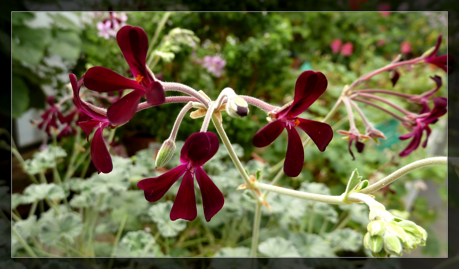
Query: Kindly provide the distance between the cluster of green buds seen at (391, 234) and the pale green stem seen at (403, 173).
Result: 0.02 metres
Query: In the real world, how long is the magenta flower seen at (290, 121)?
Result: 0.03 metres
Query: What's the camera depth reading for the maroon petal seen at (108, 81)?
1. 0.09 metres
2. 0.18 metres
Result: 1. 0.09 metres
